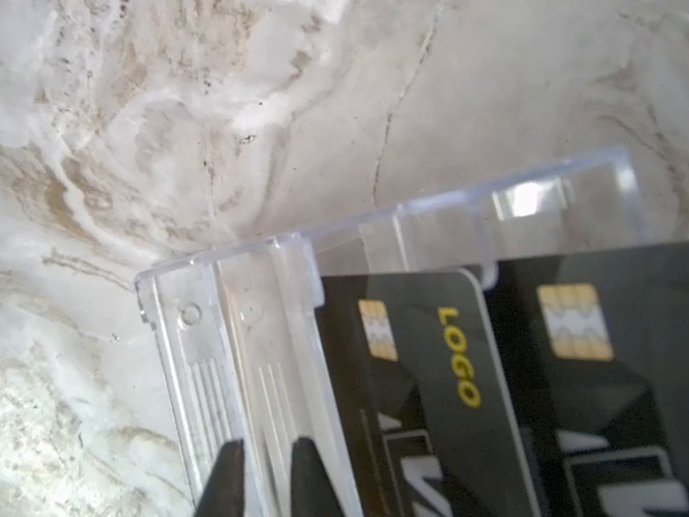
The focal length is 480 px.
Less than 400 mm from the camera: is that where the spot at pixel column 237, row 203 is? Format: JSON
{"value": true}
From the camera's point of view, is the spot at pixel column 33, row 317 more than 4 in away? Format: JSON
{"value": true}
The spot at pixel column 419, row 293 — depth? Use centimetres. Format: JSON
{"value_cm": 10.1}
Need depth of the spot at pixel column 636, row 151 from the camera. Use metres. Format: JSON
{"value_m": 0.179}
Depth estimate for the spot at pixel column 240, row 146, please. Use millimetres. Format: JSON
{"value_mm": 163}
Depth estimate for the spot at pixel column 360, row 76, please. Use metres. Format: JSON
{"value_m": 0.166}
